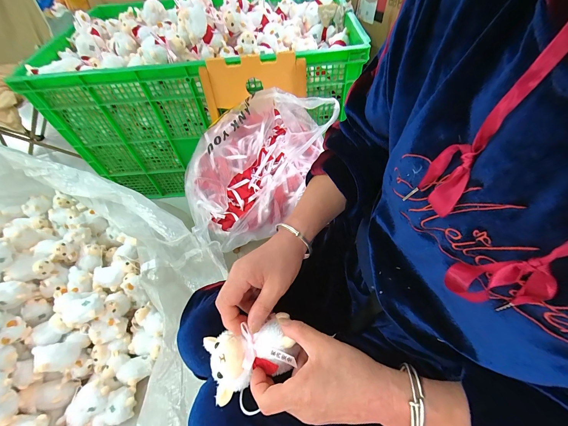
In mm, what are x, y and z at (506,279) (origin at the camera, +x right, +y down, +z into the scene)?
(142, 43, 162)

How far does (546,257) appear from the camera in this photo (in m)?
0.148

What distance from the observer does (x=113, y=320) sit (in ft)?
2.220

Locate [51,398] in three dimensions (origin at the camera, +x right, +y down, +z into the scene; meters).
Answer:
(-0.567, 0.453, 0.617)

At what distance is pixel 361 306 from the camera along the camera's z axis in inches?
14.96

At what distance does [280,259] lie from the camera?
30.9 cm

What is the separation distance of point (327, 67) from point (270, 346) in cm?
71.3

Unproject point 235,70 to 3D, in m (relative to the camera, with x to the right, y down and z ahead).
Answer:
(-0.133, -0.386, 0.689)

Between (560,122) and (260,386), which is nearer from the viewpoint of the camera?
(560,122)

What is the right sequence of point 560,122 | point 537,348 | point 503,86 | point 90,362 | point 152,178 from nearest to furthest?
point 560,122
point 503,86
point 537,348
point 90,362
point 152,178

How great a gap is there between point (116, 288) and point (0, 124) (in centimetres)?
76.0

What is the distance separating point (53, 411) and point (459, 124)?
0.988m

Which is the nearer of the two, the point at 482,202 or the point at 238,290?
the point at 482,202

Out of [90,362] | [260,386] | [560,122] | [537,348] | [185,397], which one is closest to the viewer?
[560,122]

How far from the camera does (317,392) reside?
0.240 m

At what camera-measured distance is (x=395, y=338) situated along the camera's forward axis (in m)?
0.340

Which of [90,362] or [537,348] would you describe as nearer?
[537,348]

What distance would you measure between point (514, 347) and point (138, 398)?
0.845m

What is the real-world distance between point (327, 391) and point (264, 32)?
991 millimetres

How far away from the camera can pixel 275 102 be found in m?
0.580

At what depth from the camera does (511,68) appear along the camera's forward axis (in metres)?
0.165

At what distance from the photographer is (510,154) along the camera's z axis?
0.167 m

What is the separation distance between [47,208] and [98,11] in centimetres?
74.7
